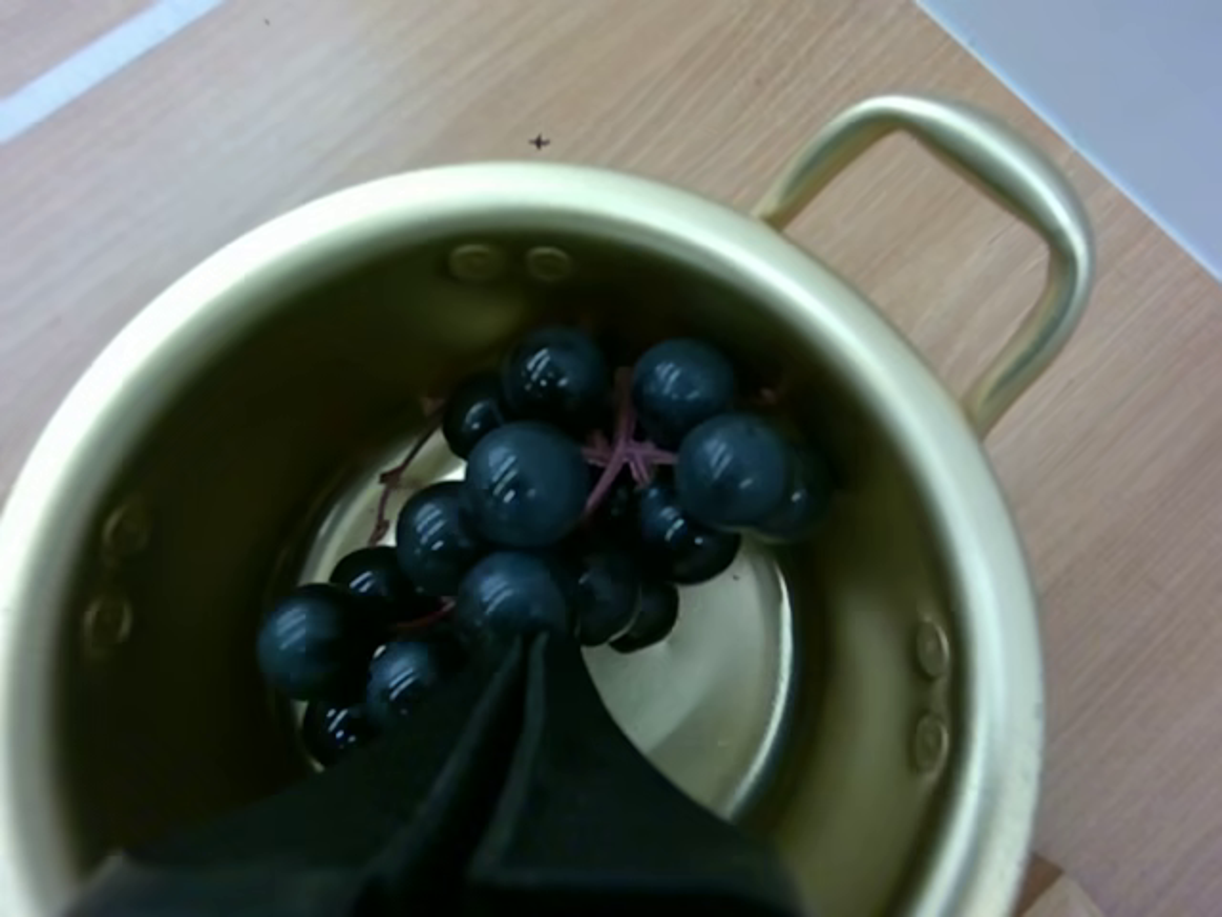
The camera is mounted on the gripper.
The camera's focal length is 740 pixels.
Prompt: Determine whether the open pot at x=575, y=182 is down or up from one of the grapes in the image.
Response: up

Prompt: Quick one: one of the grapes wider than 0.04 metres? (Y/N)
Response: N

